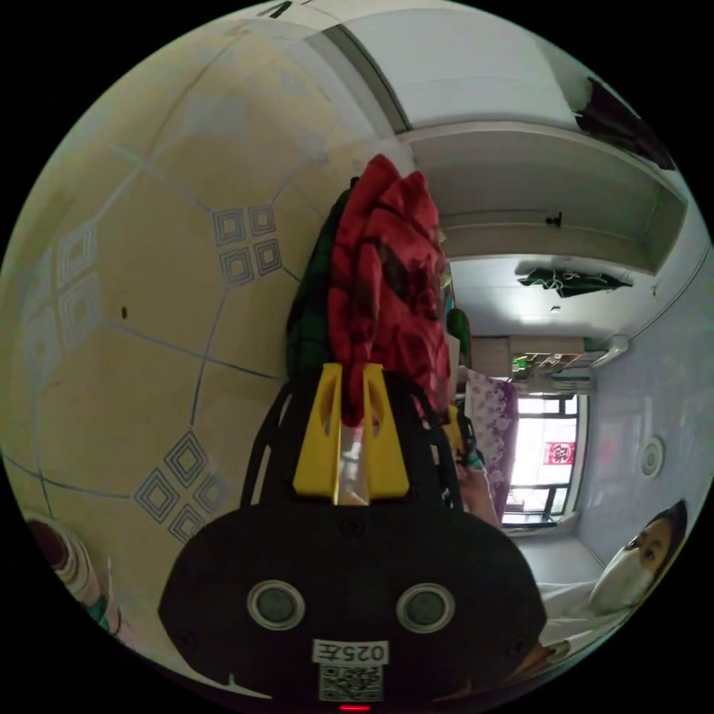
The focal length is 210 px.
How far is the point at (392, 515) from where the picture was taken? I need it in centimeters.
4.9 centimeters
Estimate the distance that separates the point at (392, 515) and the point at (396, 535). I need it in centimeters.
0.6 centimeters
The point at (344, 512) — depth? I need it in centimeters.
4.9 centimeters
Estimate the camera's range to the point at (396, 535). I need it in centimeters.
4.3 centimeters
